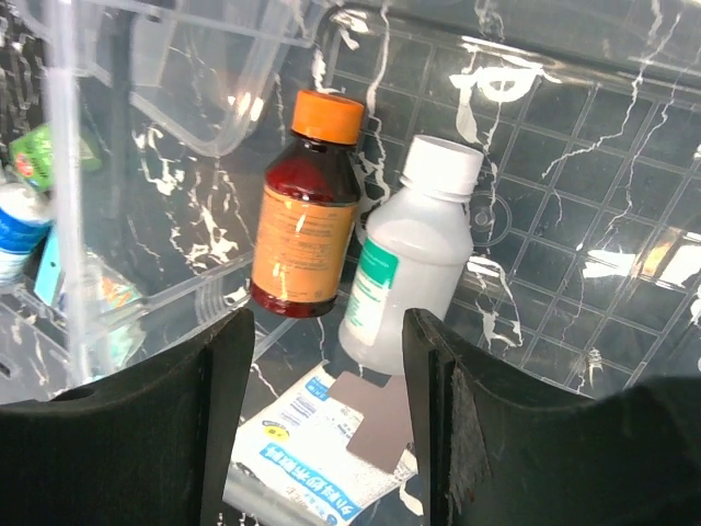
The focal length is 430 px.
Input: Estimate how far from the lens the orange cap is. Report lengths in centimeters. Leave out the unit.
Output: 17.3
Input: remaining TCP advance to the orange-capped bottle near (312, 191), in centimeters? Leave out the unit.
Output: 5.6
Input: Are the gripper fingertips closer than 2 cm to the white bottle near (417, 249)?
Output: nope
